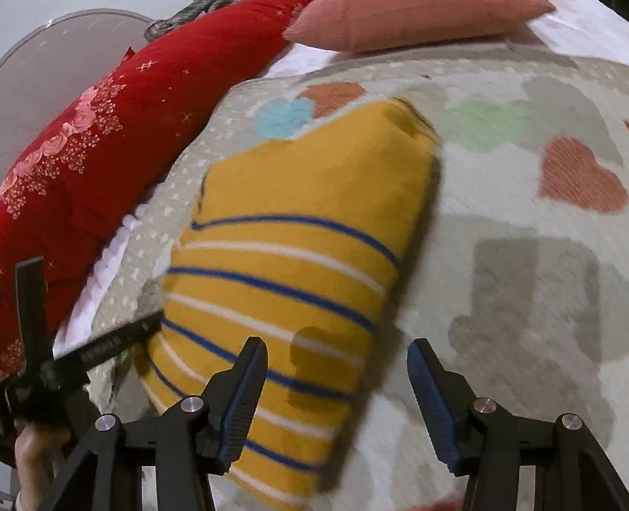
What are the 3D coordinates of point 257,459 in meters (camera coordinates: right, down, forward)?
(-0.031, 0.103, 0.132)

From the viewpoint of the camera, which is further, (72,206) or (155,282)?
(72,206)

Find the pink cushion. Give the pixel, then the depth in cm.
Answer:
(418,5), 31.9 cm

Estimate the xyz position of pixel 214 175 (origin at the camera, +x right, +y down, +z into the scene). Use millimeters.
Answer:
(-88, -70, 257)

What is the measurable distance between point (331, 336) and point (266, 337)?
0.103ft

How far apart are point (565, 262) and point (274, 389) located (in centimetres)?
19.5

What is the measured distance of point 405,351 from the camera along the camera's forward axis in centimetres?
17.6

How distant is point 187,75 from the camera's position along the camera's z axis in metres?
0.450

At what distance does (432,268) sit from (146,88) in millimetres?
501

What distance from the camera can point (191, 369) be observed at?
6.38 inches

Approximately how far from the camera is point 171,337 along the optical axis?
0.593 ft

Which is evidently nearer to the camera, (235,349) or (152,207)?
(235,349)

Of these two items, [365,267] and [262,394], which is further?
[365,267]

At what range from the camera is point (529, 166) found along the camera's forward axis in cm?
20.5

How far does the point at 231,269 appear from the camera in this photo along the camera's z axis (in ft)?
0.566

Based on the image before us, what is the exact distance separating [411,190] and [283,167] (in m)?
0.090

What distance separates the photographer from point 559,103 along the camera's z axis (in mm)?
223

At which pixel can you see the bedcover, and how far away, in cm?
(545, 319), 14.6 cm

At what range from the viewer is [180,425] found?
0.219 feet
